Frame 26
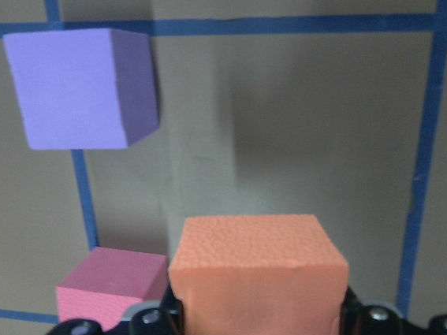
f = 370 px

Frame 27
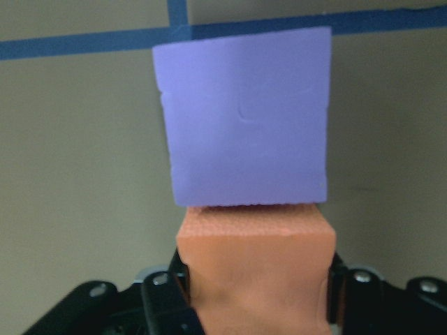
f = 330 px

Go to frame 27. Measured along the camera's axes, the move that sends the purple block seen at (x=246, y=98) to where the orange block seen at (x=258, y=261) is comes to 6 mm to the right, 60 mm down and 14 mm forward.
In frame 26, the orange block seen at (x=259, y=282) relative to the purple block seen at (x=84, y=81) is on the right.
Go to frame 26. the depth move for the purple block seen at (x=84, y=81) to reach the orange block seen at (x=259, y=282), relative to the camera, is closer
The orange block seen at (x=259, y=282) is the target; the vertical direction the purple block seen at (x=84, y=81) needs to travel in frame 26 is down.
